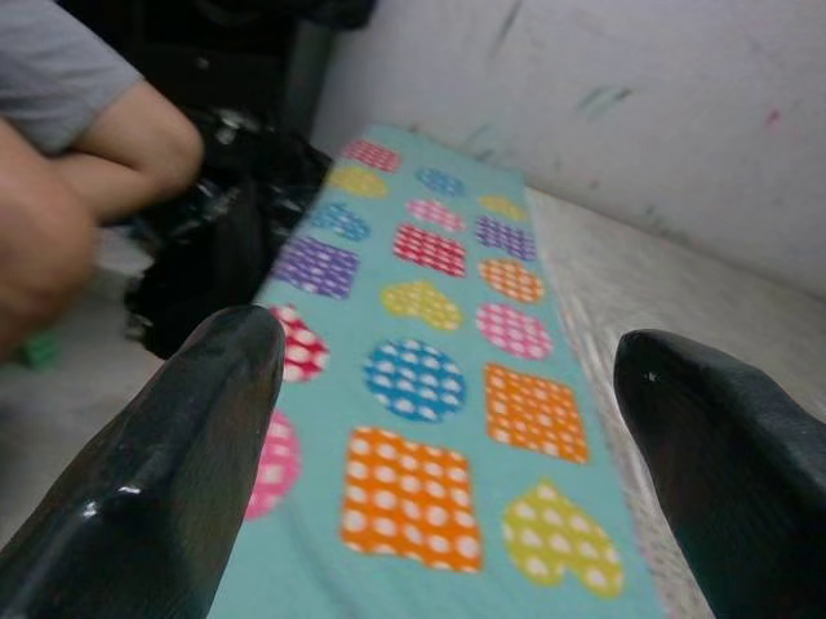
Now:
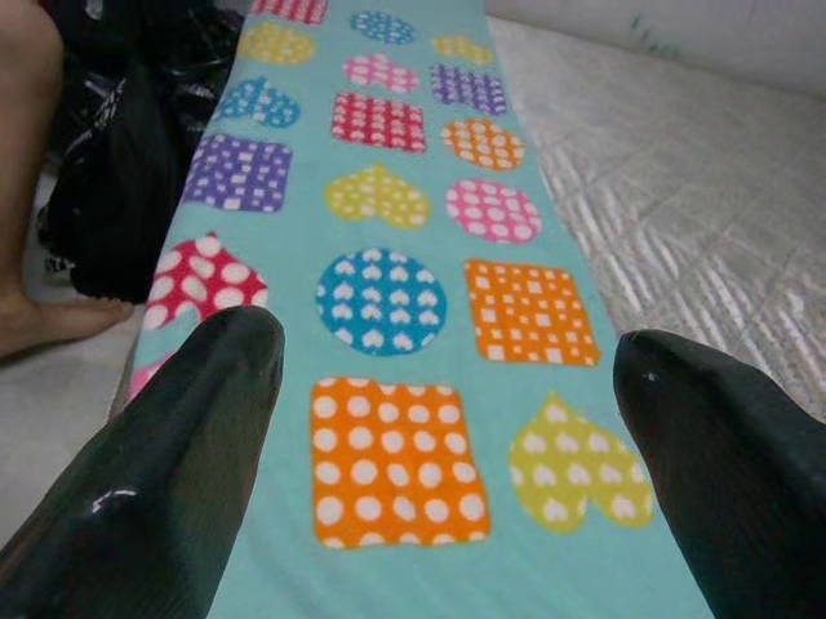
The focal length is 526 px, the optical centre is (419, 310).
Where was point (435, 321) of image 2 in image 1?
[456, 403]
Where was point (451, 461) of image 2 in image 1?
[455, 508]
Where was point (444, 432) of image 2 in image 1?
[452, 487]
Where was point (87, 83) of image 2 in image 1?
[200, 187]
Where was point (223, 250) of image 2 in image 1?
[298, 319]
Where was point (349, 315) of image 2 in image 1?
[387, 384]
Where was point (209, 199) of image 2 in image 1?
[293, 281]
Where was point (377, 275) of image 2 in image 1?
[414, 360]
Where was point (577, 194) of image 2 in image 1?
[586, 332]
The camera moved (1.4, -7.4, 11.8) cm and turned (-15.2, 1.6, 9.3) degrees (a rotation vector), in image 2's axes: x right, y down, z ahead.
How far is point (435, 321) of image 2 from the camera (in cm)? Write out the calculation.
Match in image 1: (456, 403)
Lens distortion: small
Corrected for the turn = (456, 403) rotated by (15.2, -1.6, -9.3) degrees = (444, 257)
Parallax in y = 257 − 321 = -64 px
Pixels from centre = 257 − 310 = -53 px
Depth = (focal length × move down − pixels from centre × move ahead) ÷ parallax = (526 × (-7.4) − (-53) × 11.8) ÷ (-64) = (-3892.4 − (-625.4)) ÷ (-64) = -3267 ÷ (-64) = 51.0 cm
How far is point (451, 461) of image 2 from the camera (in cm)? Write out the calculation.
Match in image 1: (455, 508)
Lens distortion: small
Corrected for the turn = (455, 508) rotated by (15.2, -1.6, -9.3) degrees = (457, 354)
Parallax in y = 354 − 461 = -107 px
Pixels from centre = 354 − 310 = 44 px
Depth = (focal length × move down − pixels from centre × move ahead) ÷ parallax = (526 × (-7.4) − 44 × 11.8) ÷ (-107) = (-3892.4 − 519.2) ÷ (-107) = -4411.6 ÷ (-107) = 41.2 cm
